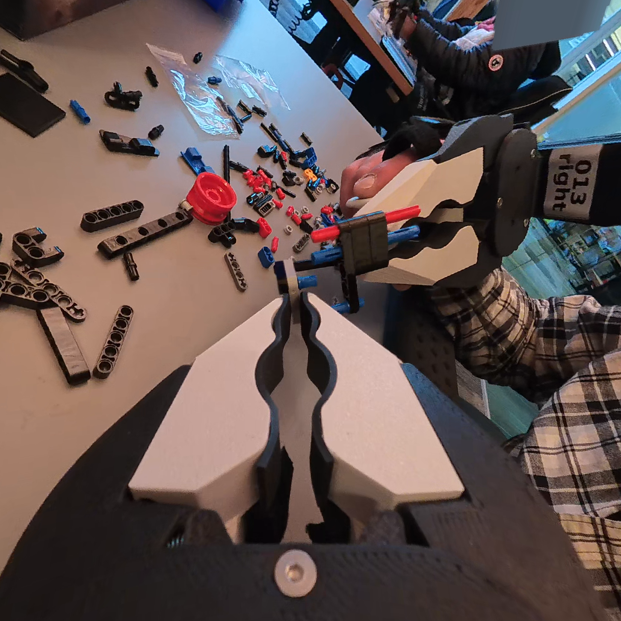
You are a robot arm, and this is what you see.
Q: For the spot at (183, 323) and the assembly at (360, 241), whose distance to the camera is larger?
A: spot at (183, 323)
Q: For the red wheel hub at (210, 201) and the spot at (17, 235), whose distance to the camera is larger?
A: red wheel hub at (210, 201)
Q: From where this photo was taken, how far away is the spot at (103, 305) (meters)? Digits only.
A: 0.175
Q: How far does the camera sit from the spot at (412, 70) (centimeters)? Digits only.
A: 165.2
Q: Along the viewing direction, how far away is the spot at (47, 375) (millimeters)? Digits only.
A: 144
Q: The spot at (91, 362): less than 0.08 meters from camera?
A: no
